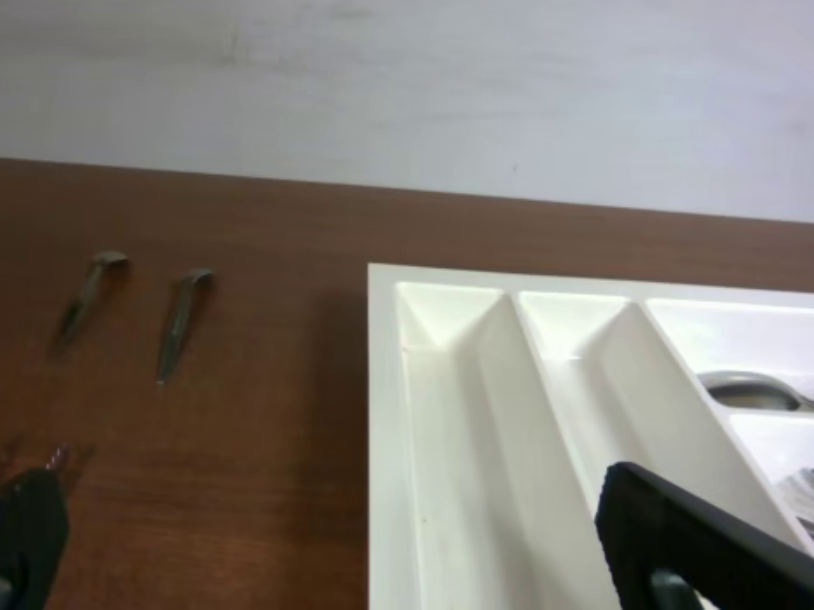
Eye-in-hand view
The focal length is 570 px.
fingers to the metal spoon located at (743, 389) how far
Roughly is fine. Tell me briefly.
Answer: 38 cm.
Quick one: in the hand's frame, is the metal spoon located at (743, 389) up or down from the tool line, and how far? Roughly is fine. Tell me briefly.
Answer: The gripper should go 14 cm down.
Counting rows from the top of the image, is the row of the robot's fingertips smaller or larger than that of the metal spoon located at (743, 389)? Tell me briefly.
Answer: The row number is larger for the robot's fingertips.
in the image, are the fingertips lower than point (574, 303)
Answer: Yes.
